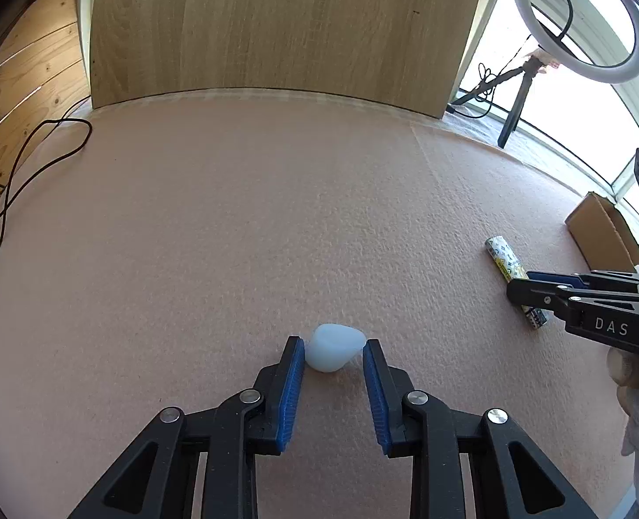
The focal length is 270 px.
**Give me the range from the camera to the surface at (497, 126).**
Around 0.41 meters

**Compute the depth of the surface at (284, 260) in camera coordinates.**
Around 0.16 meters

**Which object has the greater depth, the surface at (521, 469) or the surface at (463, 246)?**
The surface at (463, 246)

**Camera distance of the surface at (236, 86)?**
Around 0.30 meters

**Farther one, the surface at (239, 412) or the surface at (358, 90)?**
The surface at (358, 90)

